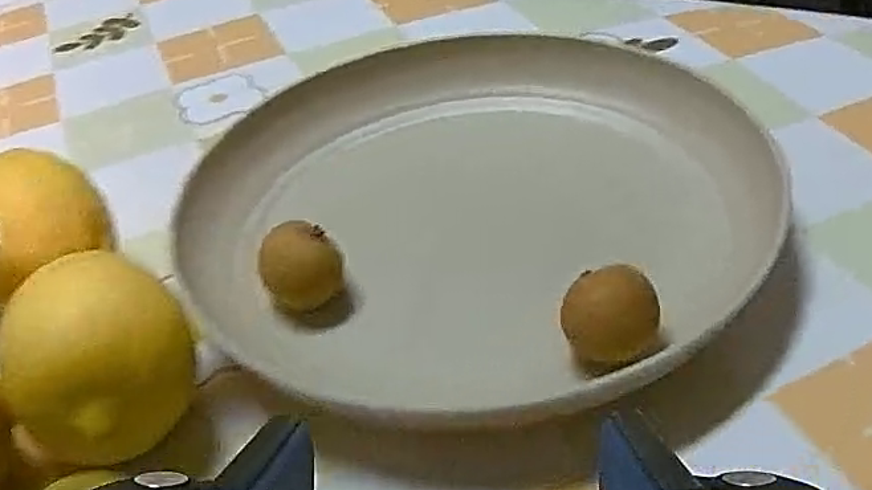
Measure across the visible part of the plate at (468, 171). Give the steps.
Physical size ≈ 19.1 cm
Edges: (173, 245), (790, 215)
Apparent size = √((790 − 173)² + (245 − 215)²) = 618 px
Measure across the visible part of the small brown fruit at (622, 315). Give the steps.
Physical size ≈ 2.7 cm
Edges: (559, 315), (659, 315)
Apparent size = 659 − 559 = 100 px
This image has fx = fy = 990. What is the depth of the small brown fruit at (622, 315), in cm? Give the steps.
Depth = focal length × physical size ÷ apparent size = 990 × 2.7 ÷ 100 = 26.7 cm
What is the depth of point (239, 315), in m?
0.30
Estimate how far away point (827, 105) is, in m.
0.38
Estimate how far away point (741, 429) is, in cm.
25.2
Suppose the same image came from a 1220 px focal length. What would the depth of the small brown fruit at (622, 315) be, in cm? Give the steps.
Depth = focal length × physical size ÷ apparent size = 1220 × 2.7 ÷ 100 = 32.9 cm
